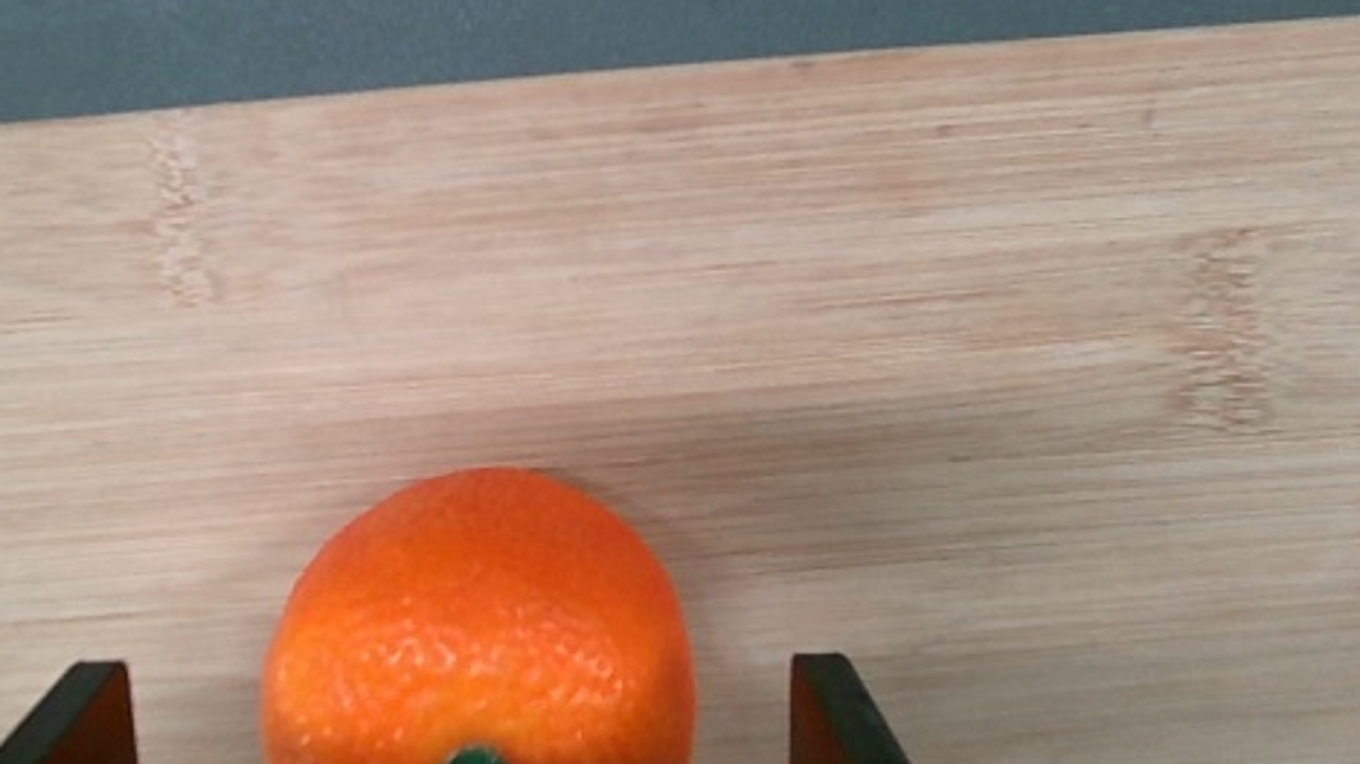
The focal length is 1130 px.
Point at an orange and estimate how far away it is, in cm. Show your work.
Location: (480, 687)
Edge pixels: (262, 705), (693, 705)
Apparent size = 693 - 262 = 431 px
Actual size ≈ 6.4 cm
Depth = focal length * actual size / apparent size = 1130 * 6.4 / 431 = 16.8 cm
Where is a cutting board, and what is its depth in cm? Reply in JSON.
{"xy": [1015, 373], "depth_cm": 19.9}
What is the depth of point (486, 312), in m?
0.200
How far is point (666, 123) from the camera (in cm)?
19.5
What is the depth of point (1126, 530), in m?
0.202
